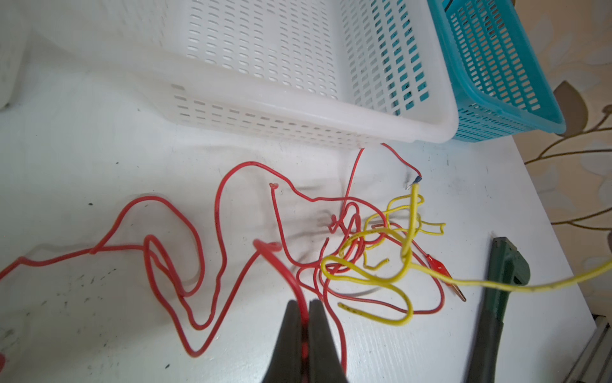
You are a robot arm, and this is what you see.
How far does the camera sit from the spot at [358, 264] in cm? Digits only.
=> 22.3
Which object, the spot at [312, 69] or the spot at [313, 333], has more distance to the camera?
=> spot at [312, 69]
Can you estimate how far the spot at [485, 281] is from the spot at [479, 125] in cm? Digits only.
=> 20.6
Work out how far the spot at [479, 125] is from the camera's viewpoint. In cm, please. Digits only.
=> 30.0
Which has the lower depth value, the spot at [350, 60] or the spot at [311, 302]?
=> spot at [311, 302]
